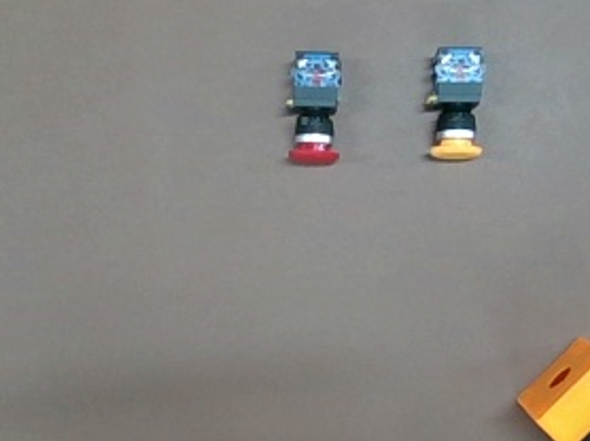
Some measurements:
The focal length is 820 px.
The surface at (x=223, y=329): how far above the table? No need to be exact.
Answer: 0.00 metres.
